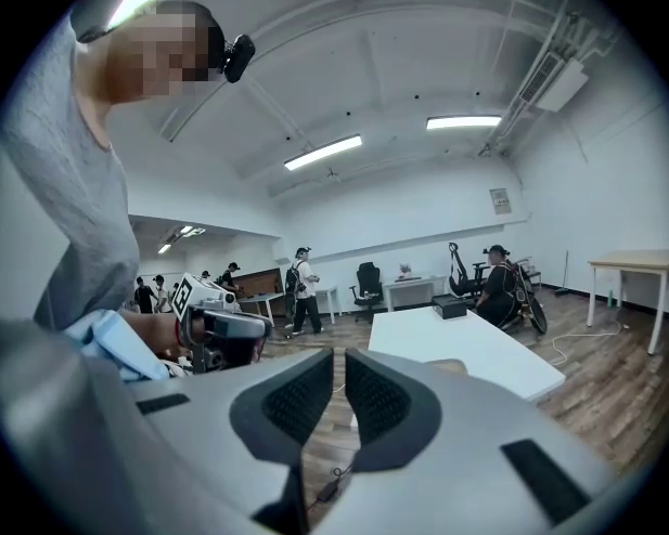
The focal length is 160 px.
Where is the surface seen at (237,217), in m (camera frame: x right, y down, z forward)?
(-1.781, -0.932, 2.694)

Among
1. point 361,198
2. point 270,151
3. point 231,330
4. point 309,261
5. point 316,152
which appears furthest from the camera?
point 309,261

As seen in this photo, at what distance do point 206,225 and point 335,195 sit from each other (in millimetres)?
2665

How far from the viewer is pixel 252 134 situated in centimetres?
204.0

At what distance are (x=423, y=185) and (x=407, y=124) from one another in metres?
1.266

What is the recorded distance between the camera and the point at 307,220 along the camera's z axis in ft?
12.549

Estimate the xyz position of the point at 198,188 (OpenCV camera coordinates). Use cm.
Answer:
(-208.6, -121.2, 194.5)

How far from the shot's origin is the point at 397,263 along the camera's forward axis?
3268mm

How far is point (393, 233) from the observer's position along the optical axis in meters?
3.214

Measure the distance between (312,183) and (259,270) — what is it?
267.9cm

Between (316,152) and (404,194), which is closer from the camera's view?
(316,152)

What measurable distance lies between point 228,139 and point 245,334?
127.84 inches

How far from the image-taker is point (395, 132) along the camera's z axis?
7.512ft

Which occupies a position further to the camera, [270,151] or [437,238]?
[437,238]

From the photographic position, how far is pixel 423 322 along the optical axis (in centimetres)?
83.1

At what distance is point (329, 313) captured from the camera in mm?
3803

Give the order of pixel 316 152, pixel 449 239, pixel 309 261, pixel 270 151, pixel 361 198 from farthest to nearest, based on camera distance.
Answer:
pixel 309 261 > pixel 361 198 > pixel 449 239 > pixel 270 151 > pixel 316 152

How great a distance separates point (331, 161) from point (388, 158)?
46.07 inches

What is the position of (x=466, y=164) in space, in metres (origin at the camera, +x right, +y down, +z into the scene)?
(2.802, -2.188, 2.554)

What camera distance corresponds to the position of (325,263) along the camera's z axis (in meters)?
3.804

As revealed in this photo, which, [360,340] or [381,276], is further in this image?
[381,276]

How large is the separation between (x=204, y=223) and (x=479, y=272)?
4.310 m

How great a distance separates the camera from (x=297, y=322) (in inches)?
115.83
